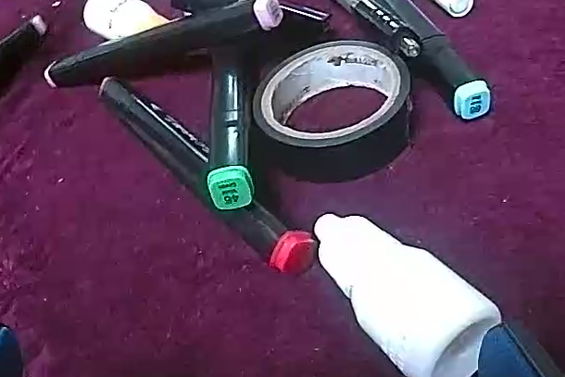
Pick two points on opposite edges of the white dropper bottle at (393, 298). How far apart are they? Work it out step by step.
True size ≈ 2.5 cm
Edges: (366, 333), (429, 253)
Size in the image = √((429 − 366)² + (333 − 253)²) = 102 px
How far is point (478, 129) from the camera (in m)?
0.186
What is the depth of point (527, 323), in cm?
13.4
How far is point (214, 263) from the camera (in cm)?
18.5
